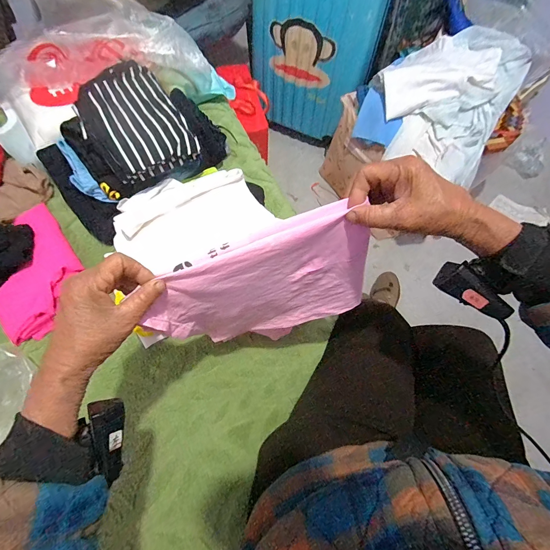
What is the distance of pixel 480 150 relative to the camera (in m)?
0.874

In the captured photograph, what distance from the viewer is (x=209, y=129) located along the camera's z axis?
0.679 metres

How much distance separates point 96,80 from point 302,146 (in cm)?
93.2

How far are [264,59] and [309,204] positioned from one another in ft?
1.734

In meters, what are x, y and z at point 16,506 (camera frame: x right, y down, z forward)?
(-0.174, 0.156, 0.211)

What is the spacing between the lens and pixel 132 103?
559mm

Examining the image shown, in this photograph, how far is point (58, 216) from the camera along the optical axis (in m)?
0.650

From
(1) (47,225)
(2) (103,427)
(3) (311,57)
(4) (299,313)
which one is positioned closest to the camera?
(2) (103,427)

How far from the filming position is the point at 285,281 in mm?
374

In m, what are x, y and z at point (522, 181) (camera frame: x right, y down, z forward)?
(1.024, -0.388, 1.296)

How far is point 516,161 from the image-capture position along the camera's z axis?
129.9cm

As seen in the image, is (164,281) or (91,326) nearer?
(91,326)

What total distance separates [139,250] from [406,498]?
50.6 centimetres

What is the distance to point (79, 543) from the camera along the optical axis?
0.782ft

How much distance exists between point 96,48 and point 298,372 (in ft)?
2.442

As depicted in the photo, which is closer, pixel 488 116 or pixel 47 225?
pixel 47 225

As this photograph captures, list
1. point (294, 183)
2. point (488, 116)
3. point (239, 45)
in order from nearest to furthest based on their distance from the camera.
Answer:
1. point (488, 116)
2. point (294, 183)
3. point (239, 45)

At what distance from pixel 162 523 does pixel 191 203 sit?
19.76 inches

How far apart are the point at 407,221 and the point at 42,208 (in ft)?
2.244

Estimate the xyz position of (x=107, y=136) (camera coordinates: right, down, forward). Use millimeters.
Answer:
(-273, -226, 512)

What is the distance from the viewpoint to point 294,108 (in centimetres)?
121.2

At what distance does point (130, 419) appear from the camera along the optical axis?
1.644ft

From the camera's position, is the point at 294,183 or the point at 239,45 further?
the point at 239,45
